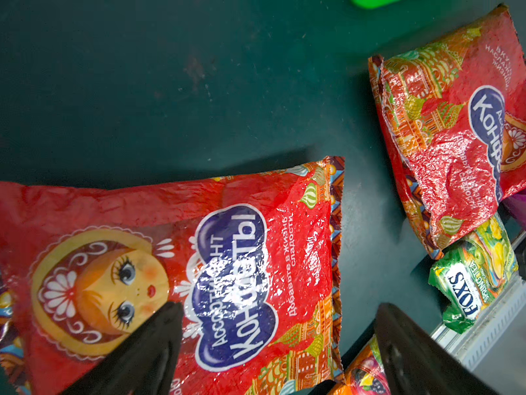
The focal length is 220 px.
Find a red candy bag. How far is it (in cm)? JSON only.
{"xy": [472, 143], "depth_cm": 22.1}
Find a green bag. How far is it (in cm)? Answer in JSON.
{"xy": [477, 266], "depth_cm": 30.4}
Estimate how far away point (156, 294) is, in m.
0.13
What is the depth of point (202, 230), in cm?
14.7
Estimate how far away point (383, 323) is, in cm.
8.9
